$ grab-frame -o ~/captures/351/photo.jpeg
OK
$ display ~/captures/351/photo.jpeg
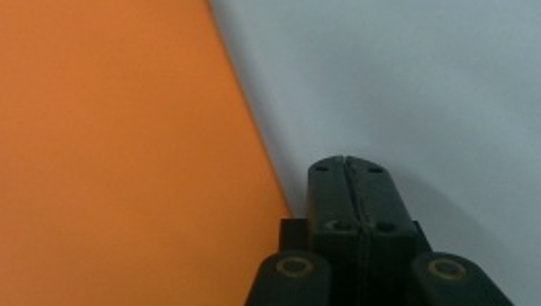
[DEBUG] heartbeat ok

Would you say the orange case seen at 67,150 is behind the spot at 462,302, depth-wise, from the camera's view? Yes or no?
Yes
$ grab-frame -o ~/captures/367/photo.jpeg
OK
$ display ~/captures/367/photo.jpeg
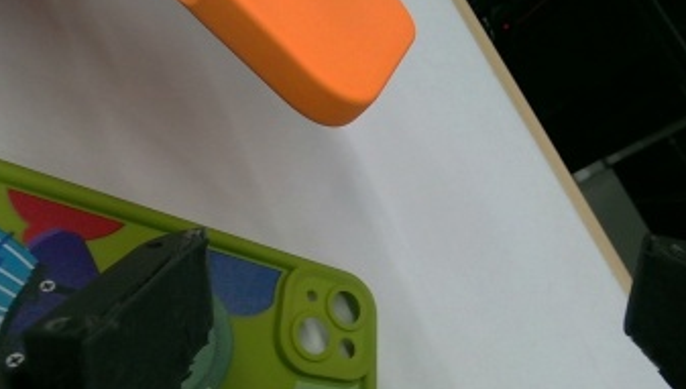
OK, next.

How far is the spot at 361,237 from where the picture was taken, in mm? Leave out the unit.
199
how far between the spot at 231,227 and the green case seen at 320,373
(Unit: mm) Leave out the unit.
61
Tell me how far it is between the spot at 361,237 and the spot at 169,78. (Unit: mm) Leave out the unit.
101
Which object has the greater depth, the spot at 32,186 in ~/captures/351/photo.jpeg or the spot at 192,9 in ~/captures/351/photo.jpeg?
spot at 192,9 in ~/captures/351/photo.jpeg
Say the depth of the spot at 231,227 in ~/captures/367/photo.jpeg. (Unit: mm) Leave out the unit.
164
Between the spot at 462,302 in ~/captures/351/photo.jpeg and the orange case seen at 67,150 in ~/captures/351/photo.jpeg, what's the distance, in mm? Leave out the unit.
87
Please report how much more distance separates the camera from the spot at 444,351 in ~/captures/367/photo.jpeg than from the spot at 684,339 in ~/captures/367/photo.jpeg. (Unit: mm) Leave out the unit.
126
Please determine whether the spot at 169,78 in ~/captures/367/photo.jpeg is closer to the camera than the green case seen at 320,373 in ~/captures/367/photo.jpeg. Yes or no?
No
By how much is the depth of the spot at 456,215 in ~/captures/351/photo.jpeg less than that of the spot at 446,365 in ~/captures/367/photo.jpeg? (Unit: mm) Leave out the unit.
78
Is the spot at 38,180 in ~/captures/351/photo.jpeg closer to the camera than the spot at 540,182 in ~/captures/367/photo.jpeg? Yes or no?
Yes
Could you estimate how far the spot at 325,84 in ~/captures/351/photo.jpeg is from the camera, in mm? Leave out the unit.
120
